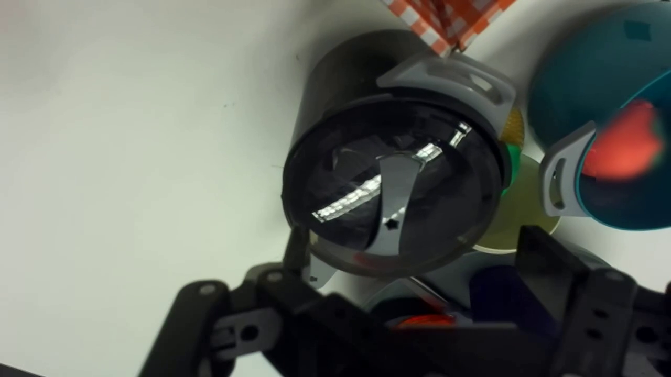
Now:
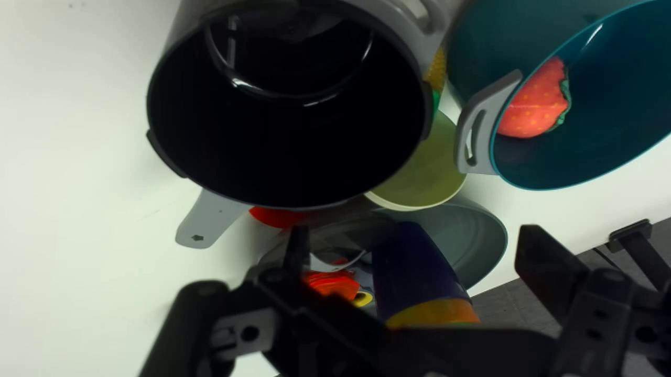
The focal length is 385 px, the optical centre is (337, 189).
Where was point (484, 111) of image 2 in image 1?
[564, 159]
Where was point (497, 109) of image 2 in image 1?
[576, 156]
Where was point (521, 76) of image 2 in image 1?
[595, 126]
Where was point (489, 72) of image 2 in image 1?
[568, 123]
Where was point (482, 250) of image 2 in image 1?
hidden
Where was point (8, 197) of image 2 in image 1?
[170, 249]
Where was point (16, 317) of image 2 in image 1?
hidden
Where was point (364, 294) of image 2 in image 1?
hidden
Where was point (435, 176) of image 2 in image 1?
[526, 220]
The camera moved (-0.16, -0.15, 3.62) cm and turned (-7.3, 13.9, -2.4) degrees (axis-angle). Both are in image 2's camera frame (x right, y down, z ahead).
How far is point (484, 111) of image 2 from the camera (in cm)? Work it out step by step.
Same point in image 1: (564, 159)
Lens distortion: small
With the camera's turn undone = (564, 159) rotated by (7.3, -13.9, 2.4) degrees = (456, 121)
Shift in x = 456 - 484 = -28 px
Pixels from centre = 456 - 337 = 119 px
Depth = (focal length × move right - pixels from centre × move ahead) / shift = (385 × (-0.16) - 119 × 3.62) / (-28) = (-61.6 - 430.78) / (-28) = -492.38 / (-28) = 17.6 cm
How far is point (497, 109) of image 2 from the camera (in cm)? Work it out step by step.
Same point in image 1: (576, 156)
Lens distortion: small
With the camera's turn undone = (576, 156) rotated by (7.3, -13.9, 2.4) degrees = (466, 119)
Shift in x = 466 - 497 = -31 px
Pixels from centre = 466 - 337 = 129 px
Depth = (focal length × move right - pixels from centre × move ahead) / shift = (385 × (-0.16) - 129 × 3.62) / (-31) = (-61.6 - 466.98) / (-31) = -528.58 / (-31) = 17.1 cm
